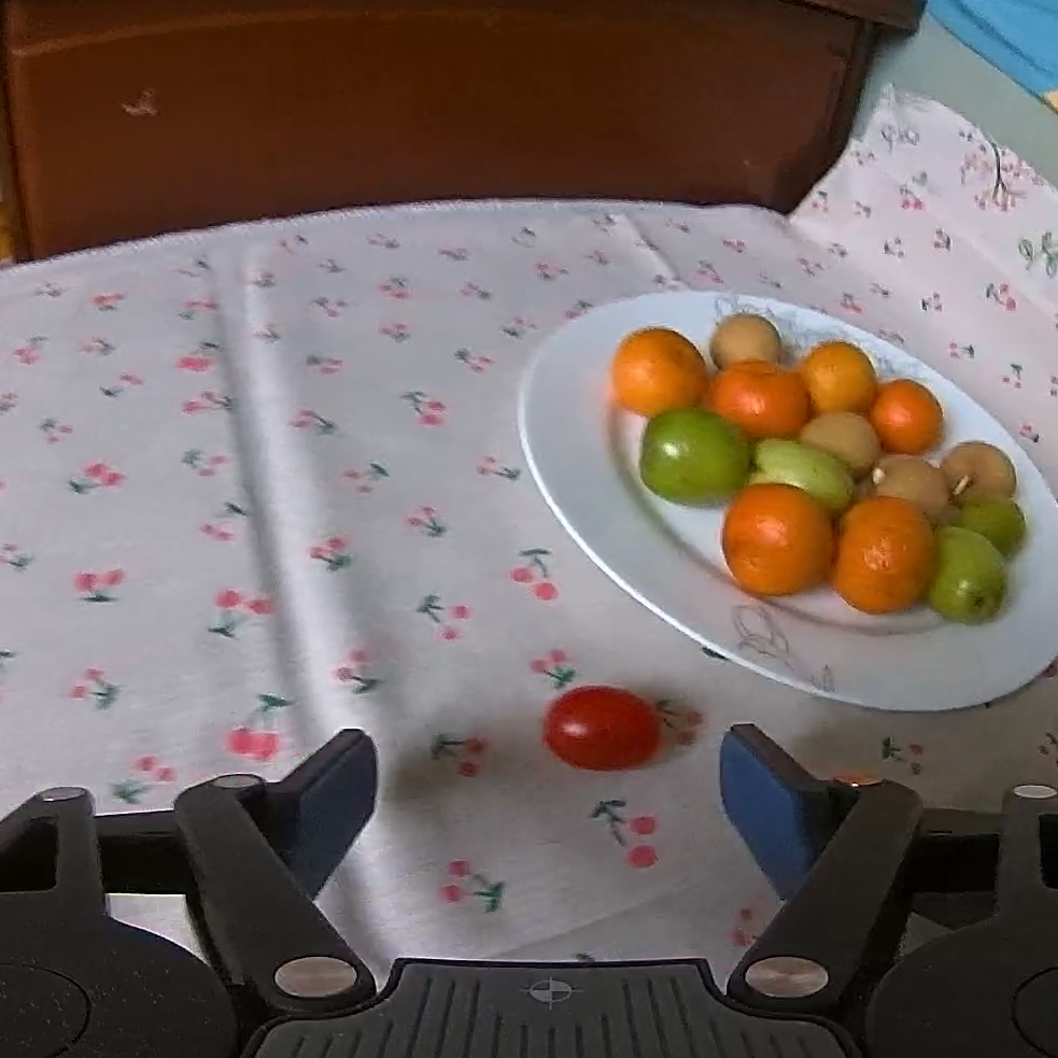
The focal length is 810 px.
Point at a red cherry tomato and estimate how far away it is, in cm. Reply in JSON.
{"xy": [603, 730], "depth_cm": 17.1}
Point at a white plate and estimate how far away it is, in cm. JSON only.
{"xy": [812, 643], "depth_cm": 20.0}
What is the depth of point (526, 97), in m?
0.34
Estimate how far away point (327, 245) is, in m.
0.33
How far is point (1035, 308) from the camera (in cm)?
31.8
